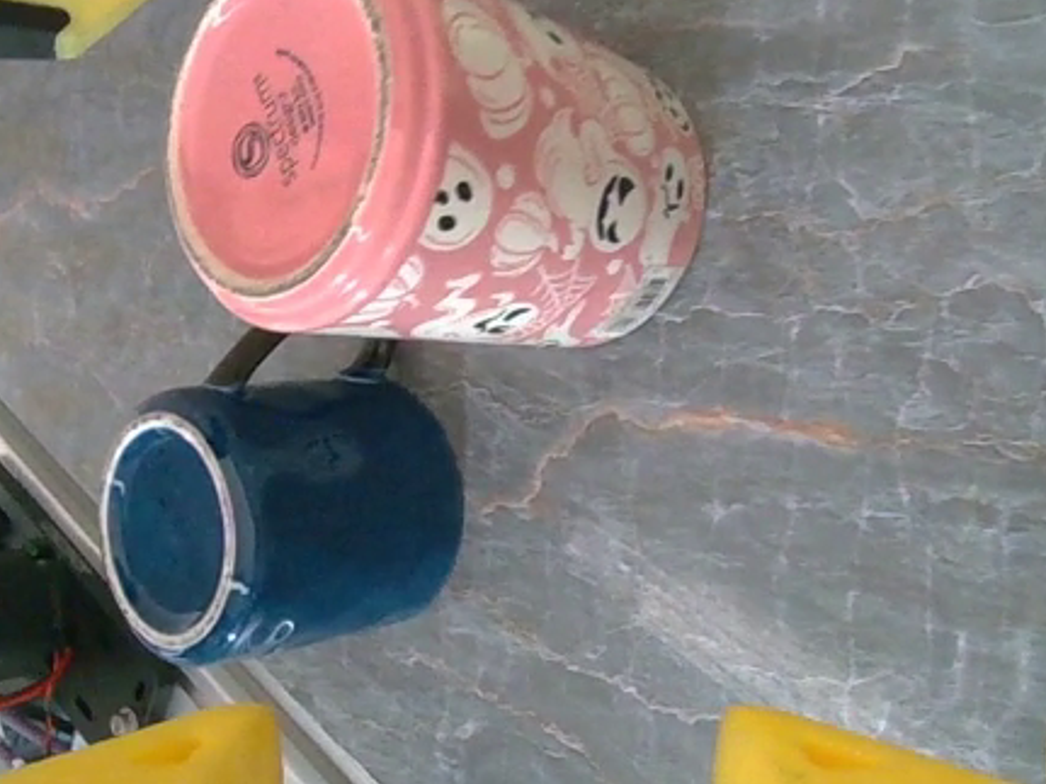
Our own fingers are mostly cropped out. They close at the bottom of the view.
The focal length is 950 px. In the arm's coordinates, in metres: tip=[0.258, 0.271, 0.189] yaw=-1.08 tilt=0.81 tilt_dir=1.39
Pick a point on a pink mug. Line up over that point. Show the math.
Pink mug: pixel (440, 158)
Going straight down, the gripper lands at: (949, 547)
Error right in the image ~ -0.062 m
Error up in the image ~ 0.081 m
Image right, in the arm's axes = (cos(yaw), sin(yaw)) = (cos(-1.08), sin(-1.08)) = (0.471, -0.882)
Image up, in the arm's axes = (-sin(yaw), cos(yaw)) = (0.882, 0.471)
Move = error right * image right + error up * image up = -0.062 * (0.471, -0.882) + 0.081 * (0.882, 0.471) = (0.042, 0.093) m
Goal = tip + move = (0.258, 0.271) + (0.042, 0.093) = (0.300, 0.364) m
Distance to move = sqrt(0.042**2 + 0.093**2) = 0.102 m
Lined up before the move (within 0.02 m)? 0.102 >= 0.02, so no
